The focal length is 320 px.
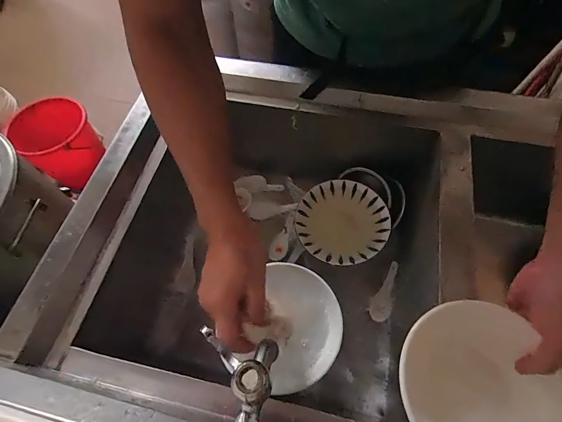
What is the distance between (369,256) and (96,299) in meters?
0.470

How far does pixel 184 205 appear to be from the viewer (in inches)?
23.73

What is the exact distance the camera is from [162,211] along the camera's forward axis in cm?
53.9

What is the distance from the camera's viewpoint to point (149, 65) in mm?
353

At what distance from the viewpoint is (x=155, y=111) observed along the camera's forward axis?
1.200 feet

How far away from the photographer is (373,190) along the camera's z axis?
0.678 m

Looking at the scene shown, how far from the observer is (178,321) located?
62.5 centimetres

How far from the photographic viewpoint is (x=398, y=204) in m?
0.640

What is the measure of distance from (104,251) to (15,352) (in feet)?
0.484

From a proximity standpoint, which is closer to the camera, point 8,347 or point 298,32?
point 8,347

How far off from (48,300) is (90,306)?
4.8 centimetres

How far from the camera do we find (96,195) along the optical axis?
1.556 feet

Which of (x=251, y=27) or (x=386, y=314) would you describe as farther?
(x=251, y=27)

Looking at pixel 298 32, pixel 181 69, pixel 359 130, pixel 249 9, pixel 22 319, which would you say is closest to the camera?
pixel 181 69

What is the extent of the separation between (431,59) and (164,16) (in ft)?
1.291

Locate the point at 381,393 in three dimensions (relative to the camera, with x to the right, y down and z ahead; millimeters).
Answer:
(174, 317, 555)

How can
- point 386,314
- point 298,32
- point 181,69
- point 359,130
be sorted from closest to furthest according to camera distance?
point 181,69 → point 298,32 → point 386,314 → point 359,130

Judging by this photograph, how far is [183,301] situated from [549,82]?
1304 mm

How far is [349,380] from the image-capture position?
22.52 inches

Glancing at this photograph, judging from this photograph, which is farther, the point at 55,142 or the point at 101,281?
the point at 55,142

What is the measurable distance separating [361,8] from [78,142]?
3.855 ft

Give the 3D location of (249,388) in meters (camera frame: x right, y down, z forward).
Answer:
(-0.022, 0.126, 0.227)

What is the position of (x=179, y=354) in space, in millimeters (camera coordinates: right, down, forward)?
(-191, 272, 605)
